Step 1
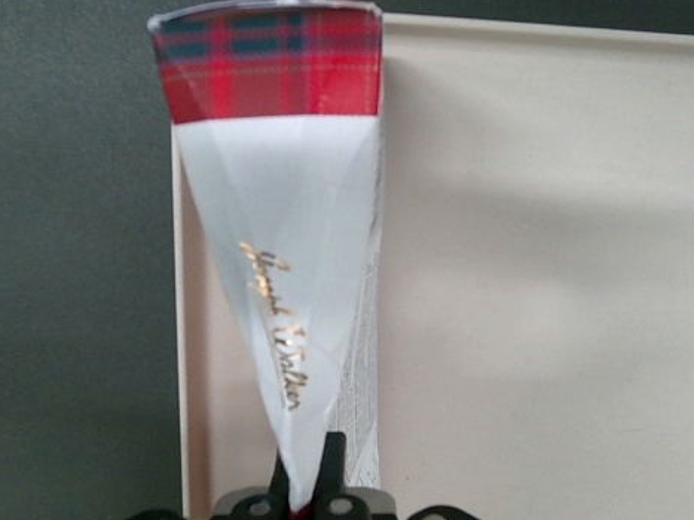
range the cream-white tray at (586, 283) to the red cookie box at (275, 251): 7 inches
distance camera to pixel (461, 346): 10 inches
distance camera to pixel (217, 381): 9 inches
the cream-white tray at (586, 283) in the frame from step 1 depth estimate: 9 inches
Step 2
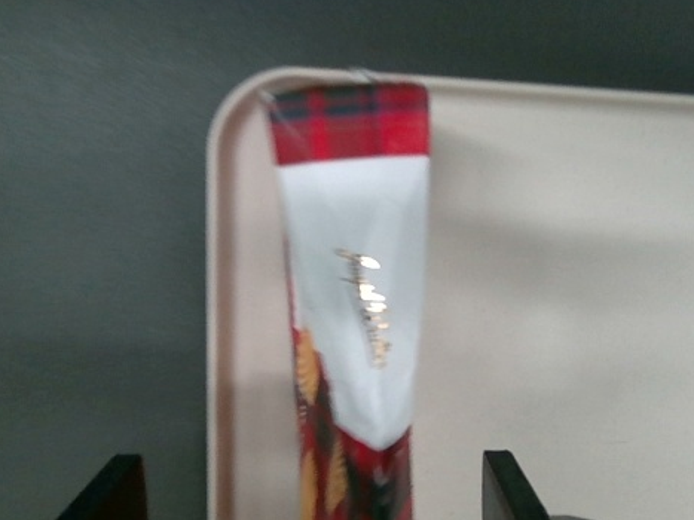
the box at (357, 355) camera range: 6 inches
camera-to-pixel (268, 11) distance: 9 inches
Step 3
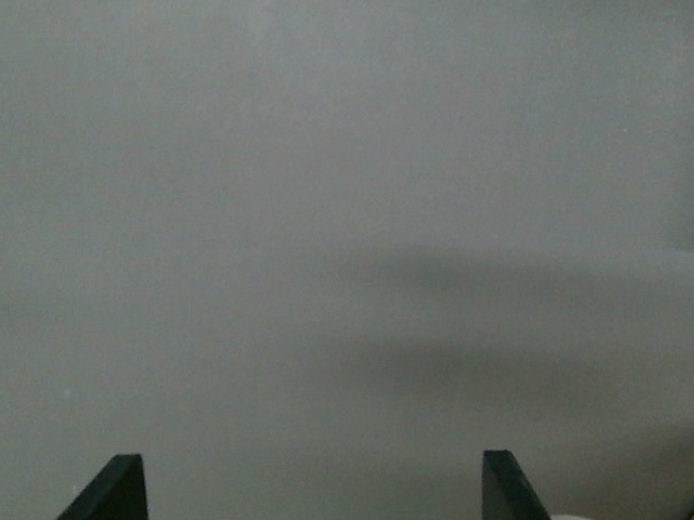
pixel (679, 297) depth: 20 inches
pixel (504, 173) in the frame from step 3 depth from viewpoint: 19 inches
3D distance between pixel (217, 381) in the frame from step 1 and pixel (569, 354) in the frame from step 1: 6 inches
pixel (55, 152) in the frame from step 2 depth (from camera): 9 inches
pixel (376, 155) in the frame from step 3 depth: 19 inches
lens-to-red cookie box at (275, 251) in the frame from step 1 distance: 5 inches
